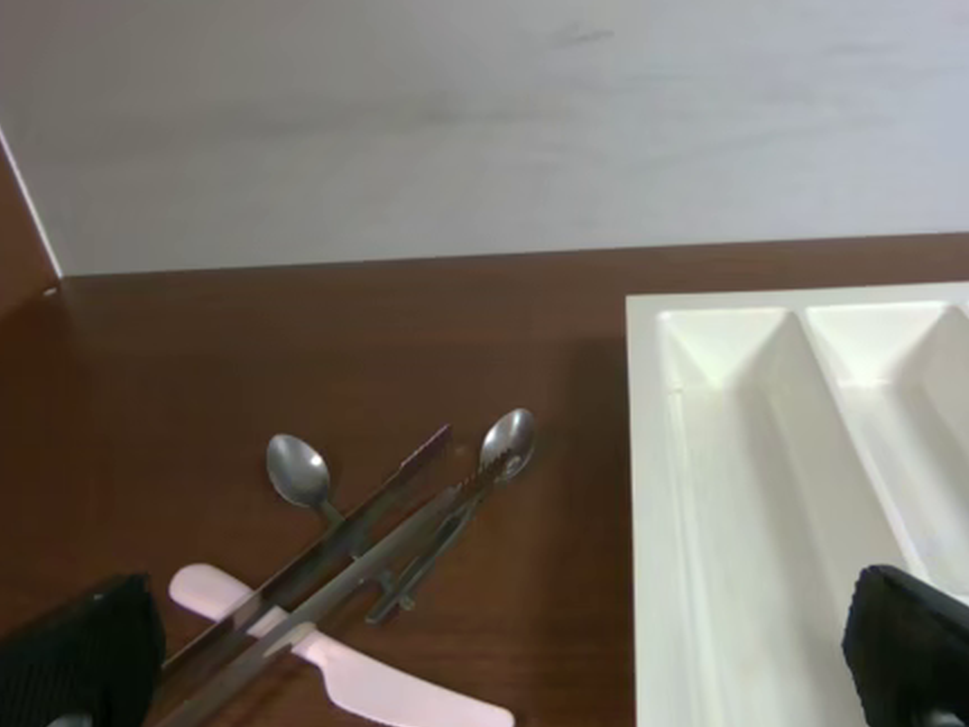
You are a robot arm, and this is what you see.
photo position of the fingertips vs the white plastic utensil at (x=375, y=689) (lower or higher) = higher
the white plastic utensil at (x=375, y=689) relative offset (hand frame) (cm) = left by 5.0, down by 16.2 and forward by 11.8
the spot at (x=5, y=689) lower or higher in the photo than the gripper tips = lower
